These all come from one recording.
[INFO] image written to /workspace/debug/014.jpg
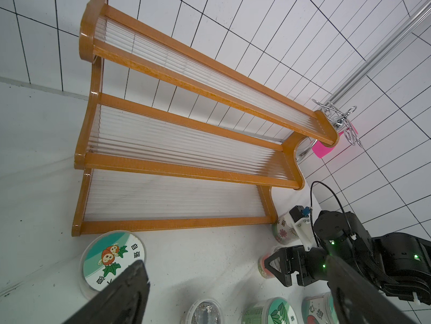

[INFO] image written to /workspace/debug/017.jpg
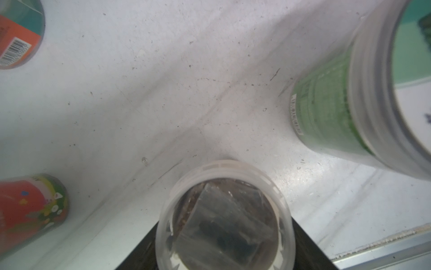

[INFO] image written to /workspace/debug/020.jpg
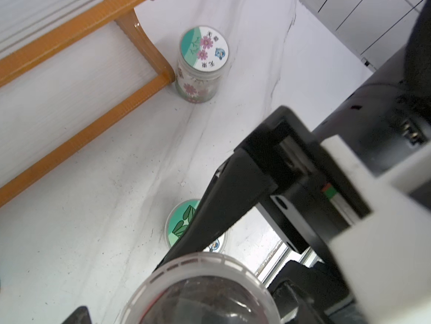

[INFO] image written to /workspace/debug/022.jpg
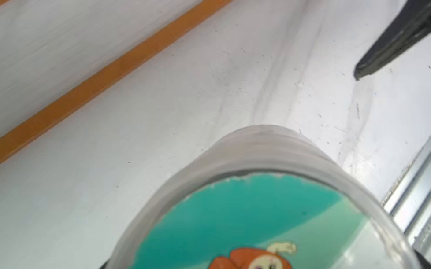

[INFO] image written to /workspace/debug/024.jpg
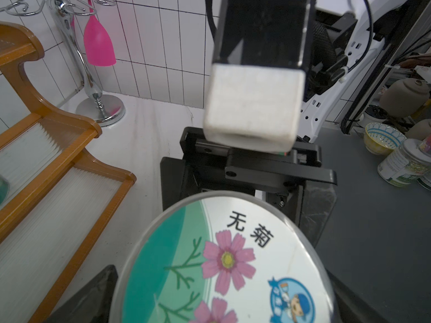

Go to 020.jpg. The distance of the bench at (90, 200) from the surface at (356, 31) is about 653 mm.
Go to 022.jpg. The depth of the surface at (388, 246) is 66 mm.
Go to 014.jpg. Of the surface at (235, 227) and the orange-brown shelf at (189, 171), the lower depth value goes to the orange-brown shelf at (189, 171).
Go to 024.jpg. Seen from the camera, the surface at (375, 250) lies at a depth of 427 mm.
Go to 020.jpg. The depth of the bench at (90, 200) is 370 mm.
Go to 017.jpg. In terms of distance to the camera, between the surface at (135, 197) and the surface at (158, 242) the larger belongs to the surface at (135, 197).
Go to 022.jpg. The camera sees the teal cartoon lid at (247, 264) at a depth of 69 mm.
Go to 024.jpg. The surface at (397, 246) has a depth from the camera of 439 mm.
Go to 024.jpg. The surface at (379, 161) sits 609 mm from the camera.
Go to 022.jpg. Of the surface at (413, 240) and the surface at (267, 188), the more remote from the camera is the surface at (413, 240).
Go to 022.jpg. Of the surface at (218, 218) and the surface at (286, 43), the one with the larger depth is the surface at (286, 43).
